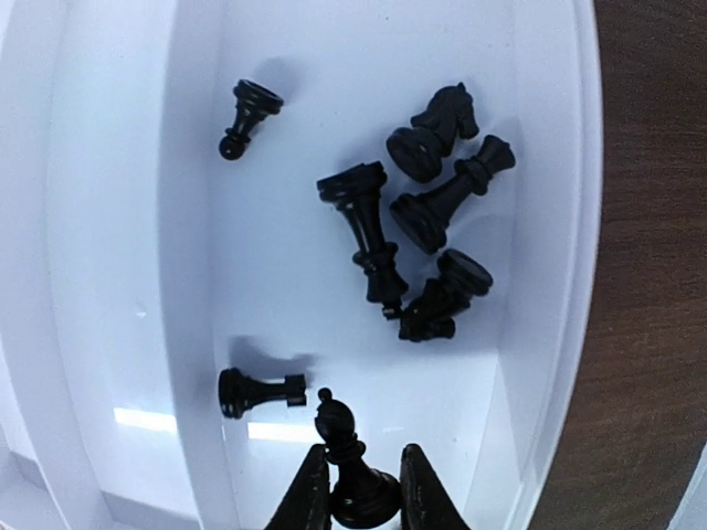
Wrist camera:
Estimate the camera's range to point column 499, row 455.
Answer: 10.7cm
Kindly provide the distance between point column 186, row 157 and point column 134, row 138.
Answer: 3.8cm
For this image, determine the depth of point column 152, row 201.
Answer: 11.4cm
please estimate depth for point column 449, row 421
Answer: 12.4cm
